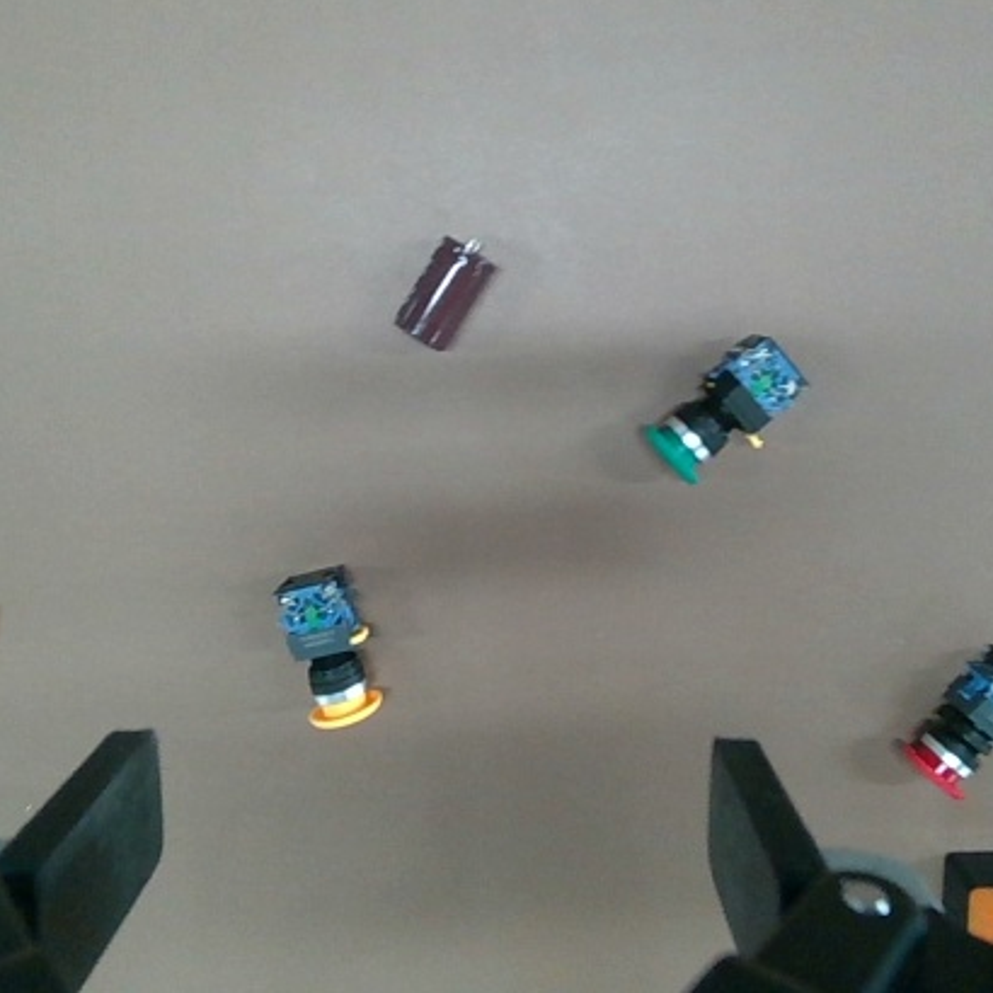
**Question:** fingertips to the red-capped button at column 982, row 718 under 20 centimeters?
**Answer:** No

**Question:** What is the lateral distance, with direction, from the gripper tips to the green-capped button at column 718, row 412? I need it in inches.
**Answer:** Right: 4.7 inches

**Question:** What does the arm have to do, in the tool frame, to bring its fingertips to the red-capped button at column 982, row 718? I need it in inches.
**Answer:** Right: 10.4 inches / down: 5.3 inches / forward: 12.0 inches

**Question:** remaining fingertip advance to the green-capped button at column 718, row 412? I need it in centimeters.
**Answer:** About 30.6 centimeters

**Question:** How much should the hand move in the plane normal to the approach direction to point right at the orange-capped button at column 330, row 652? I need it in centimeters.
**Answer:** Left: 7.6 centimeters / down: 9.9 centimeters

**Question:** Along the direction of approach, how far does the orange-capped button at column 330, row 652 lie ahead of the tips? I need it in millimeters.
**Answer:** About 311 millimeters

